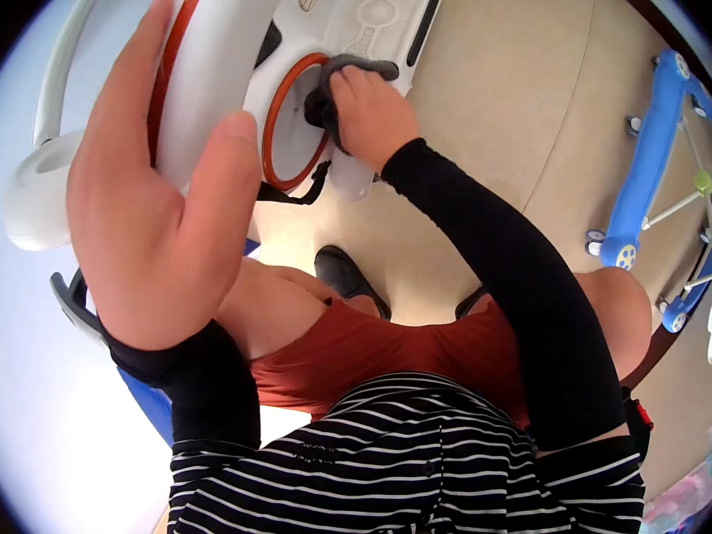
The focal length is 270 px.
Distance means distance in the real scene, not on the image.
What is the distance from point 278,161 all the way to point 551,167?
54.6cm

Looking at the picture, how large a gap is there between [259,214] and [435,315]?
0.541 metres

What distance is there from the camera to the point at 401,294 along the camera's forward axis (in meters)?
0.683

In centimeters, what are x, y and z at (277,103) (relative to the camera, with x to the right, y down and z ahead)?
(-7.9, -16.3, 22.9)

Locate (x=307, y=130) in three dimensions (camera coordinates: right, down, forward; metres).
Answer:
(-0.075, -0.212, 0.383)

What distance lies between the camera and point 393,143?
28.1 cm

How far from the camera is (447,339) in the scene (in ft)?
1.436

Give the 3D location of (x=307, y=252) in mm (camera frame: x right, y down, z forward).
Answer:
(-125, -39, 699)

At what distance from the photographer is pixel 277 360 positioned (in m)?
0.323

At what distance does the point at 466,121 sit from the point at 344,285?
460 mm

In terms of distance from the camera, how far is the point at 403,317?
70.9cm

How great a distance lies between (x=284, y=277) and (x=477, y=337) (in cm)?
29.7

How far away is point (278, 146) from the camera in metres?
0.391

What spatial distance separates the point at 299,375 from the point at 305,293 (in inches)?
4.42

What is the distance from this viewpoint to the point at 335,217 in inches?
25.26

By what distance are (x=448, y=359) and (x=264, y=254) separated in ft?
1.819

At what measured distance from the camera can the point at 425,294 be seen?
2.181ft

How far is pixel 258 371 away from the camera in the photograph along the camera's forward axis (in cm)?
31.6
